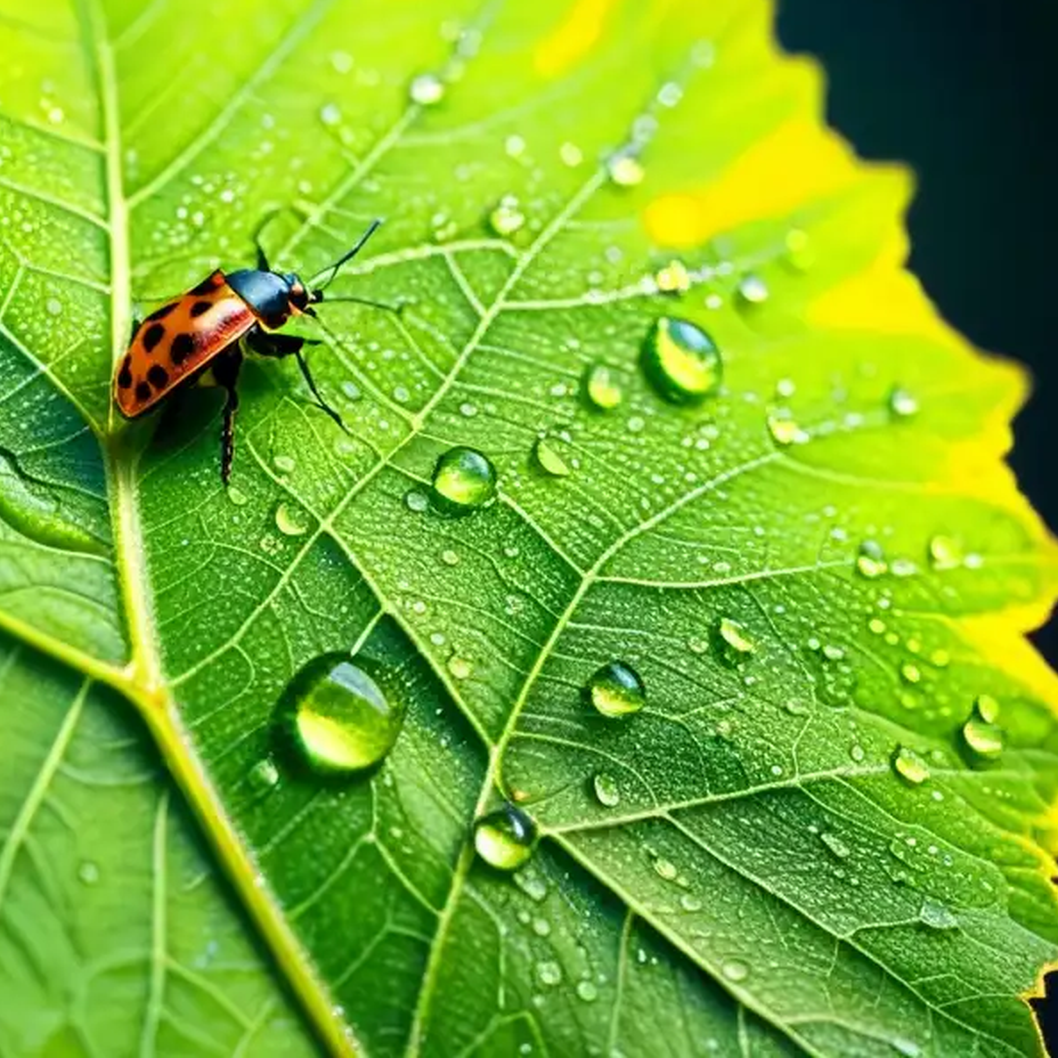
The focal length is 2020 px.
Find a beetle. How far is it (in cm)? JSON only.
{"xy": [225, 333], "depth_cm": 6.9}
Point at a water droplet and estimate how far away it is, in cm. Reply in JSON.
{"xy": [24, 501], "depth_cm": 6.7}
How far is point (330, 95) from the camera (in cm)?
7.6
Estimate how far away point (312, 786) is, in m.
0.065
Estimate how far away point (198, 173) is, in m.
0.074
